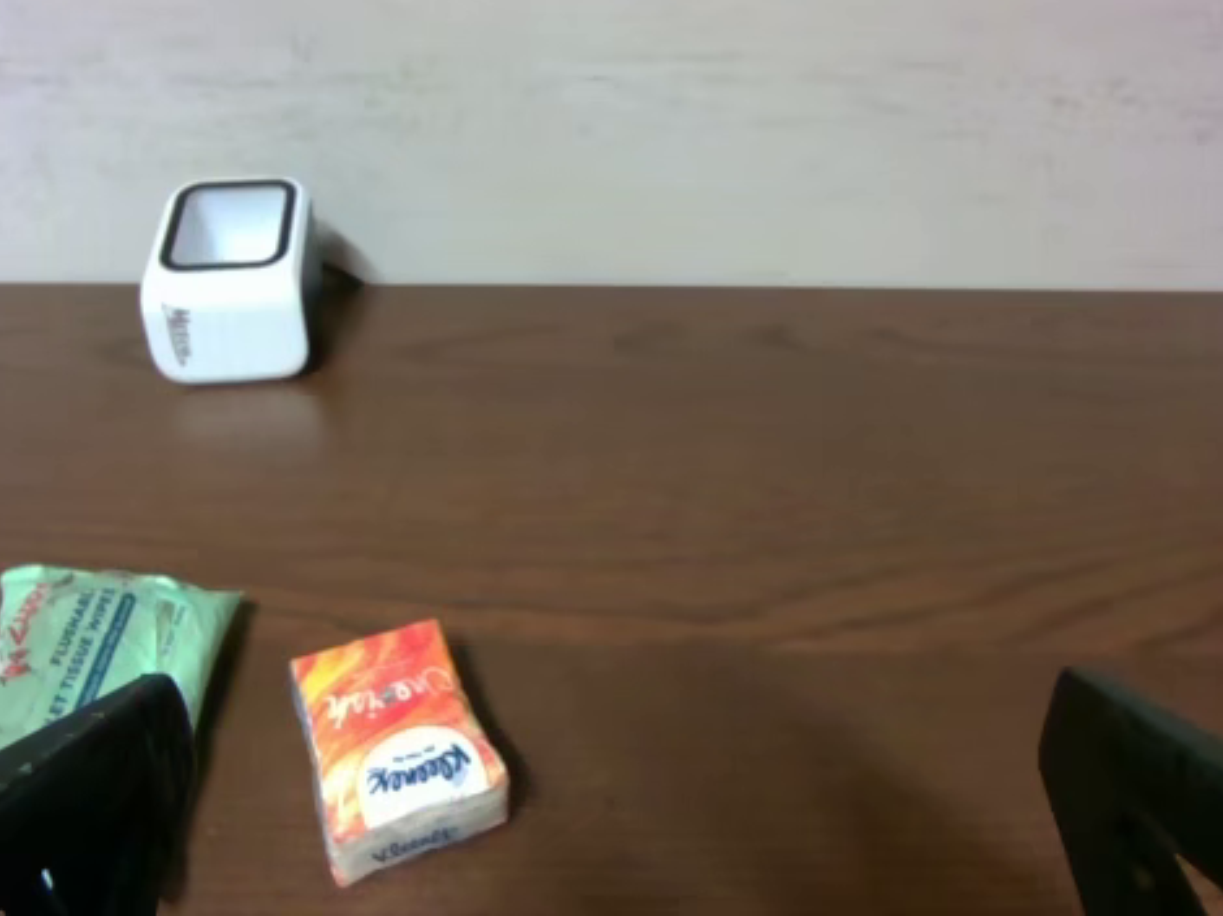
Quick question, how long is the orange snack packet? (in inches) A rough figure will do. 3 inches.
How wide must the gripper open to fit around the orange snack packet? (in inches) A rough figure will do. 2 inches.
